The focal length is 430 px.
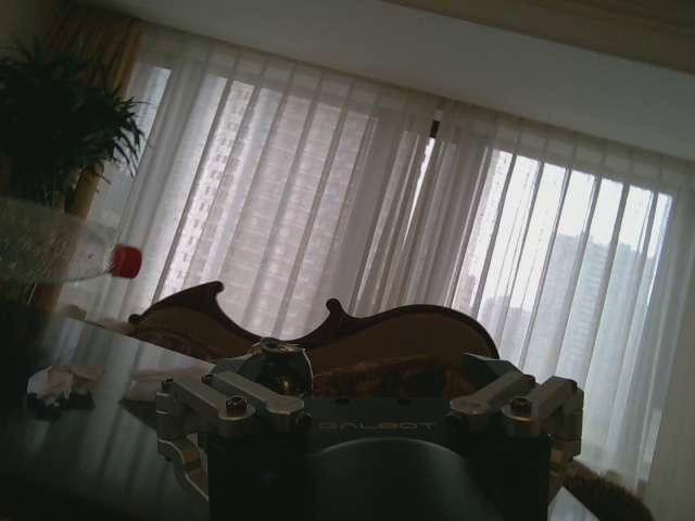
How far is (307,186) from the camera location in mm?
2610

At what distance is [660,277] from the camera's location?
2.488 metres

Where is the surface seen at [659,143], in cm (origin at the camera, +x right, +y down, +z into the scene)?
(170.9, -64.0, 226.7)

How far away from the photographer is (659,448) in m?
1.873

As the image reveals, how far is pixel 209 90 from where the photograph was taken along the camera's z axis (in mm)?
2705

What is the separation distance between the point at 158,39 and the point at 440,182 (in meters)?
2.043

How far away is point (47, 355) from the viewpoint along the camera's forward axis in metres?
0.494

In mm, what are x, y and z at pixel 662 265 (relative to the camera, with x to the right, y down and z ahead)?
(1901, 18, 2496)

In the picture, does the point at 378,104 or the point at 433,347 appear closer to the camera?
the point at 433,347

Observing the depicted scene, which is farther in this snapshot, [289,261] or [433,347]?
[289,261]

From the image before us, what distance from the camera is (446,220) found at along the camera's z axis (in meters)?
2.584

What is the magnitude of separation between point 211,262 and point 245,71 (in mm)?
1245

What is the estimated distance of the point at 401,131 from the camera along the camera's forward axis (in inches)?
103.81

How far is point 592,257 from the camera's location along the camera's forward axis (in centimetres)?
251.1

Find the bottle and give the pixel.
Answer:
(50, 254)

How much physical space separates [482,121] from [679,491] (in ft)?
6.910

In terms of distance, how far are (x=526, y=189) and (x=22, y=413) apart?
2.697 meters
